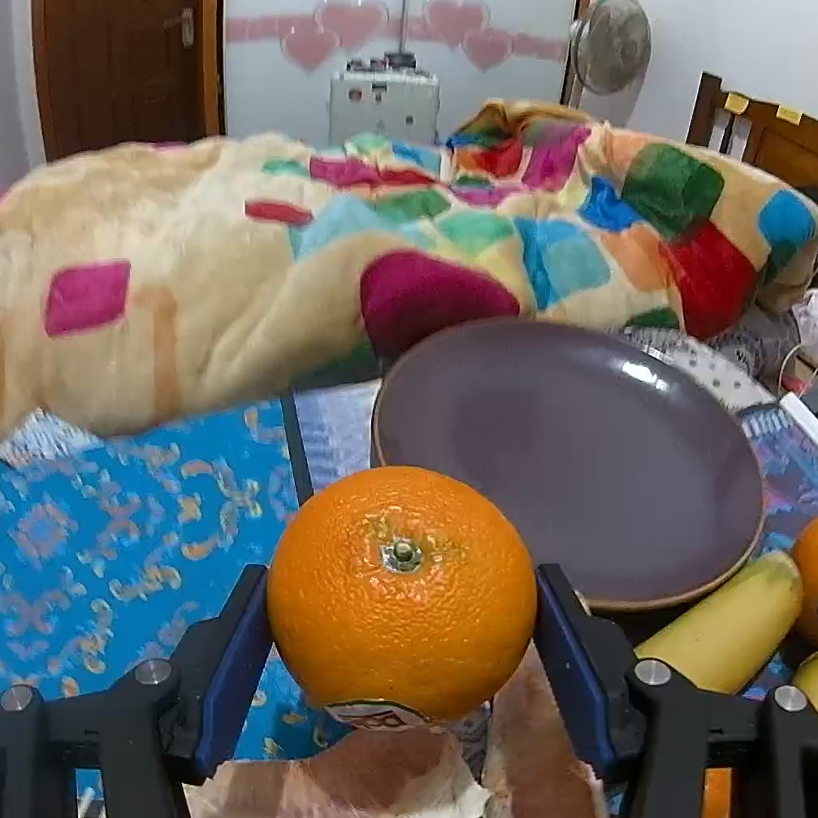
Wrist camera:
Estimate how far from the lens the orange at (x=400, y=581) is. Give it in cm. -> Approximately 9.1 centimetres.
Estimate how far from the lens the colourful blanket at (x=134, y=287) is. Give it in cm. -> Approximately 39.0 centimetres.
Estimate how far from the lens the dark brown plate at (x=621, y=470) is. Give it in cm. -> Approximately 22.4 centimetres.
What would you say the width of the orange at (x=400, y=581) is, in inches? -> 2.2 inches, roughly.
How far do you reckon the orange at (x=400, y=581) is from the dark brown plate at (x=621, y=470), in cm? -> About 17.0 centimetres.
